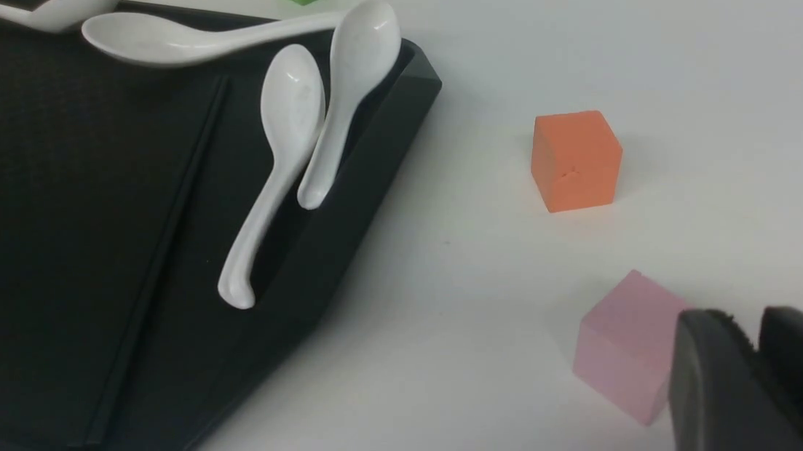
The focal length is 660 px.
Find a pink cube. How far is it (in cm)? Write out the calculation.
Location: (627, 346)
Endpoints: (603, 395), (668, 290)
Span in the image = √((668 − 603)² + (395 − 290)²) = 123 px
Real span ≈ 4.5 cm
Distance from the camera = focal length × real span / span in the image = 660 × 4.5 / 123 = 24.1 cm
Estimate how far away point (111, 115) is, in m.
0.366
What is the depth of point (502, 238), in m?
0.304
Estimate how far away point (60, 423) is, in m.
0.235
